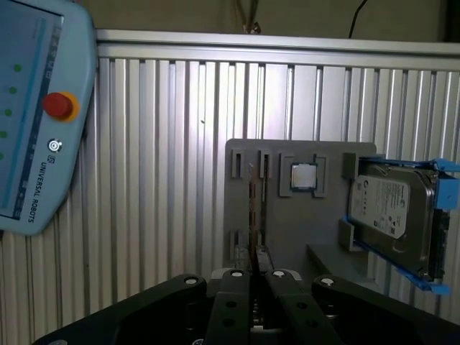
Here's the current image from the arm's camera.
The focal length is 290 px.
Query: Is the small square chip narrow enough for a 3 in grip?
A: No
B: Yes
Result: B
Query: Select right or left: where is the blue teach pendant relative to the grey holder located at (287, 230) in the photo?
A: left
B: right
Result: A
Query: Someone wants to drag the small square chip to the blue teach pendant. Do they drag it right or left in the picture?
A: left
B: right
Result: A
Query: From the grey holder located at (287, 230), which vertical direction in the image leads to the blue teach pendant? Select up or down.
A: down
B: up
Result: B
Query: From the small square chip, is the grey holder located at (287, 230) down or up in the frame?
A: up
B: down
Result: B
